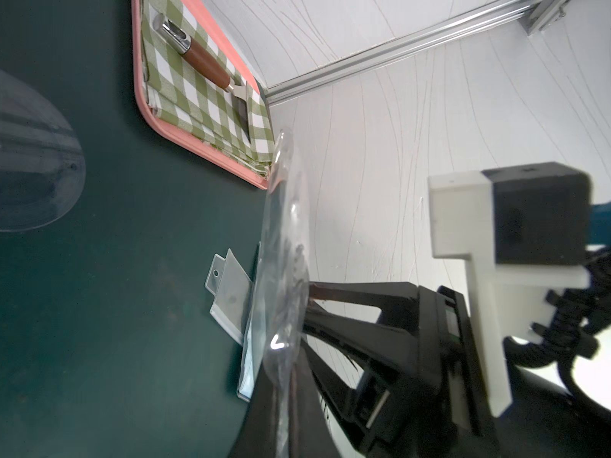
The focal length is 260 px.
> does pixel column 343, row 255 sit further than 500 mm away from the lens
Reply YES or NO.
YES
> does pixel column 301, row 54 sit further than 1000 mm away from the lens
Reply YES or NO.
NO
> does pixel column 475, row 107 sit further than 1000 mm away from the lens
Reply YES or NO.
NO
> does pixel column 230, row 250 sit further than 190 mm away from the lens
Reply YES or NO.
YES
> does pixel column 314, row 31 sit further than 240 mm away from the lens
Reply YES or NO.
YES
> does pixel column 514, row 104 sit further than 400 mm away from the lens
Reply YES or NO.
YES
